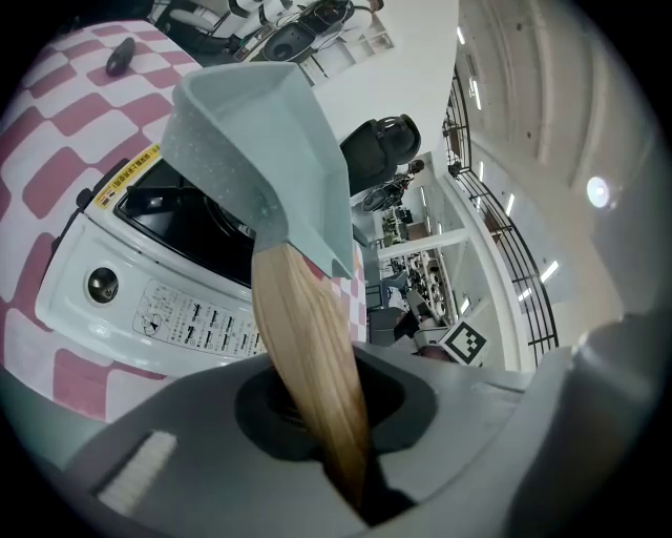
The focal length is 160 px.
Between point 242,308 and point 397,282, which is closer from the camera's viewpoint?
point 242,308

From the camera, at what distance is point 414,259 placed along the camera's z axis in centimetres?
369.5

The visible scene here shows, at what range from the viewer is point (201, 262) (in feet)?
0.375

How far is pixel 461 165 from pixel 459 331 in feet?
21.229

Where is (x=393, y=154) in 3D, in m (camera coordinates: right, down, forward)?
(0.257, -0.462, 0.552)

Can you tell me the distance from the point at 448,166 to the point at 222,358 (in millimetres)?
6629

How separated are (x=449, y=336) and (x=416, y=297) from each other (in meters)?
0.105

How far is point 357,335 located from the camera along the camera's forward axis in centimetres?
50.1

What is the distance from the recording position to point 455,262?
395.2 cm

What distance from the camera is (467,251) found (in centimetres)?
317.7

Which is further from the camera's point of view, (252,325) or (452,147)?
(452,147)

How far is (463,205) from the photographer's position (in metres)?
3.246

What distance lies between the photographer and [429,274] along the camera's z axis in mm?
3443

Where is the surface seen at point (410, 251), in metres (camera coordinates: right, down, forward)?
(1.936, -0.364, 3.644)

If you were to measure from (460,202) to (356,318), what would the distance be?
476.4cm

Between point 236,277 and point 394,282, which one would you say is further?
point 394,282

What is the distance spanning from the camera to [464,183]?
384.6cm
